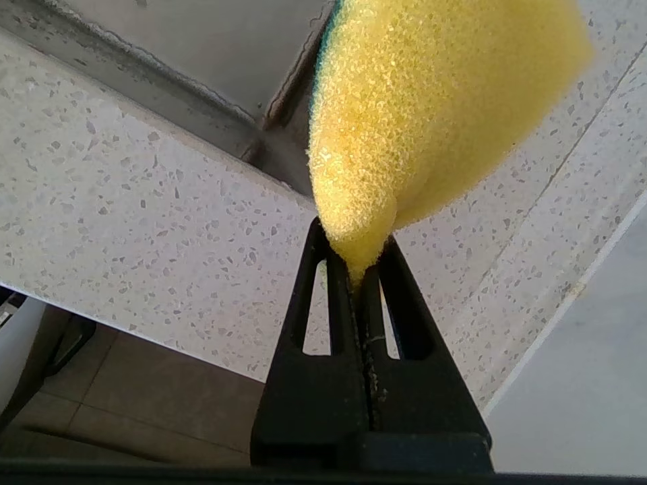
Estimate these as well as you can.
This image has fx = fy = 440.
How far are the point at [110, 227] and the point at [114, 410] from each other, in inches?
Close to 49.6 inches.
whats closer to the camera the point at [476, 342] or the point at [110, 227]
The point at [110, 227], it seems.
Tell me if the point at [114, 410] is farther away than the point at [561, 417].
yes
Is the point at [564, 220] in excess of 6 inches from the lens?
yes
